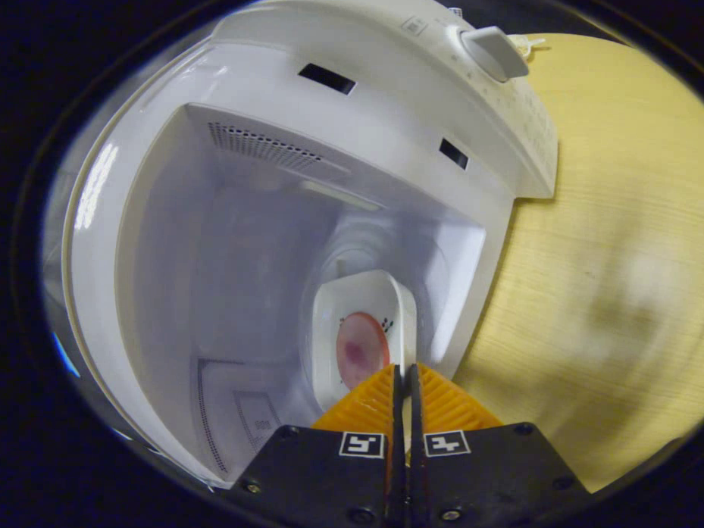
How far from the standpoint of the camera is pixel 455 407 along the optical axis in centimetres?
8.0

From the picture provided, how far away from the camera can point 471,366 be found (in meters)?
0.169

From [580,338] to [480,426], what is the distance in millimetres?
113

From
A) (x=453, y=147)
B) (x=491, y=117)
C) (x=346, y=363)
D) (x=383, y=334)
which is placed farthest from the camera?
(x=346, y=363)

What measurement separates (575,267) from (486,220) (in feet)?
0.259

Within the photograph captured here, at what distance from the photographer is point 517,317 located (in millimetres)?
148

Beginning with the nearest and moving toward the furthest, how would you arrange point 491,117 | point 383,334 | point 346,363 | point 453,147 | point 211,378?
point 491,117 < point 453,147 < point 383,334 < point 346,363 < point 211,378

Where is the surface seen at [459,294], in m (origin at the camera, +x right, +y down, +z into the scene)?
(0.071, 0.023, 0.149)

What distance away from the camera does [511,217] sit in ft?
0.552

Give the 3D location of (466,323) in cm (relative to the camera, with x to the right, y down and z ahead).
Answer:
(8.0, 4.8, 15.4)

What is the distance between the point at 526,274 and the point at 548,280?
19 mm

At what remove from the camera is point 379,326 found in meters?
0.176

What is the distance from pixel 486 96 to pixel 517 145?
0.039 m

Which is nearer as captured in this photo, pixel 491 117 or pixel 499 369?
pixel 491 117

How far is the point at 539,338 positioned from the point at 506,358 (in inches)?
1.29

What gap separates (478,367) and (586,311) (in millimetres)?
101

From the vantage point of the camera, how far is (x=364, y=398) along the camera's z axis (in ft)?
0.322

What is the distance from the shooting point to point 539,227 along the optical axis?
14.7 centimetres

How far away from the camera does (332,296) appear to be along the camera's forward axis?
0.232 m

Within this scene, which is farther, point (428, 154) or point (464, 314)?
point (464, 314)

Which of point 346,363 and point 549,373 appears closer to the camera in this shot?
point 549,373

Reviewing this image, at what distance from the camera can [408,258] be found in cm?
19.8

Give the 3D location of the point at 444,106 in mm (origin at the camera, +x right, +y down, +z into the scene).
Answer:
(38, -85, 85)
